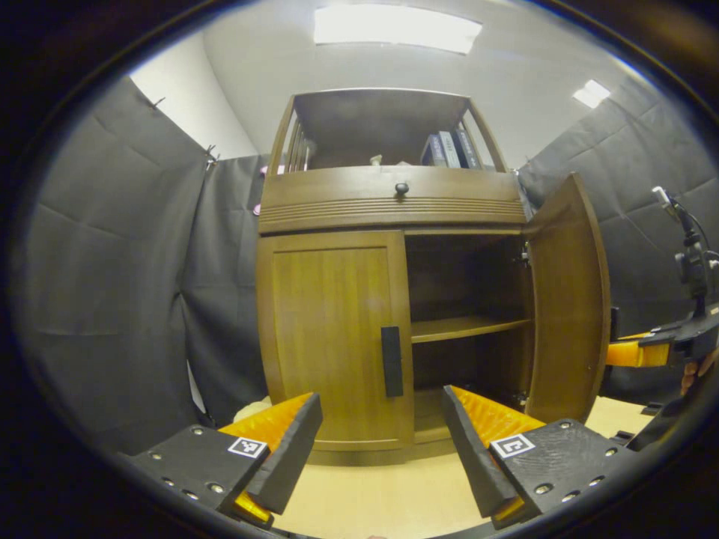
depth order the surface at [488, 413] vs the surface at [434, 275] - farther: the surface at [434, 275]
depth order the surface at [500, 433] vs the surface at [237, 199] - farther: the surface at [237, 199]
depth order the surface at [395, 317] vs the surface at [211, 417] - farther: the surface at [211, 417]
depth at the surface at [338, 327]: 42.8 cm
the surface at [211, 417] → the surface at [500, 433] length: 133.2 cm
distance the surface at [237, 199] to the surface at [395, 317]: 115.8 cm
